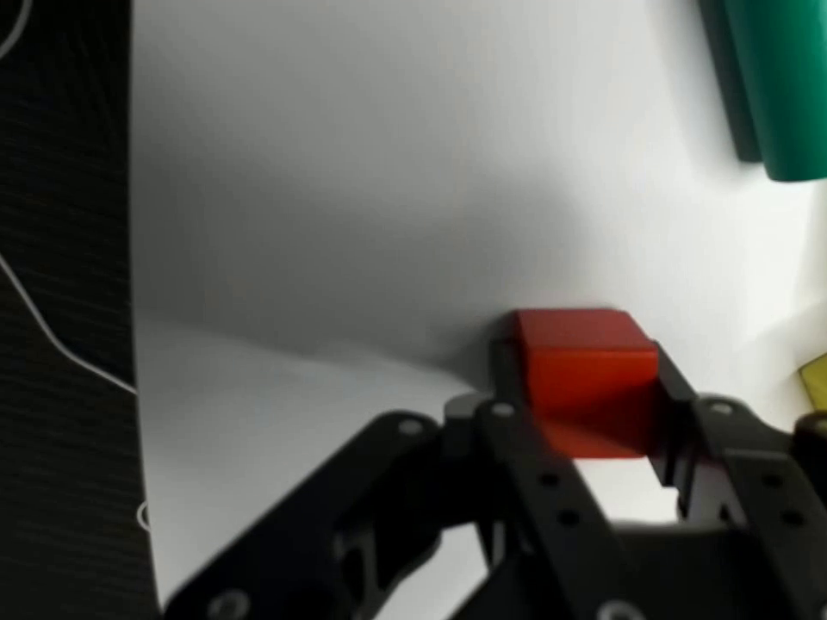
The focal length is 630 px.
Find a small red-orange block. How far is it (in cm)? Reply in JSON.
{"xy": [590, 388], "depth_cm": 15.0}
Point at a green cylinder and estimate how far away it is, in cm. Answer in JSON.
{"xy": [819, 86], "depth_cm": 14.3}
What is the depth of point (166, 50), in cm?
14.8
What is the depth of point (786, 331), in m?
0.187
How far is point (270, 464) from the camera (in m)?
0.188
